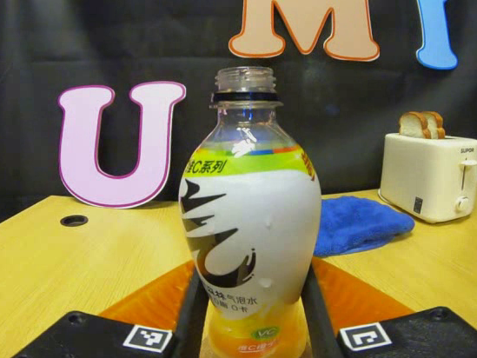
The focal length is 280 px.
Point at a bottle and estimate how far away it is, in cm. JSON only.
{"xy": [250, 191], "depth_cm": 8.8}
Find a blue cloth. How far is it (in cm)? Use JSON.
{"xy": [362, 224], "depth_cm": 34.5}
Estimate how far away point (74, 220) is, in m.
0.408
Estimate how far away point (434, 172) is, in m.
0.371
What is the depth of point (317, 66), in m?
0.548
